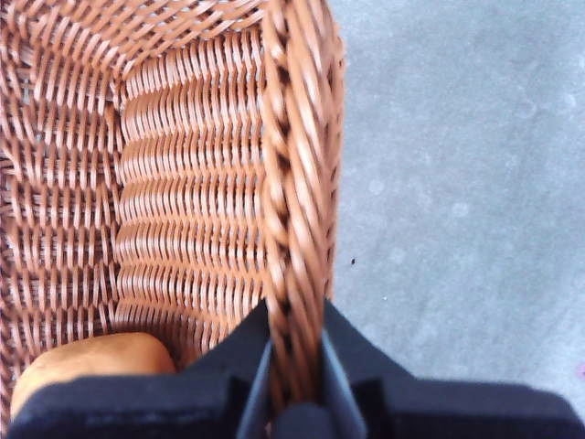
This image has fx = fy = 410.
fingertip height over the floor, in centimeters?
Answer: 17.9
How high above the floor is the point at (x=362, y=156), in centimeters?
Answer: 0.0
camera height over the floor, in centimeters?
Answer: 30.9
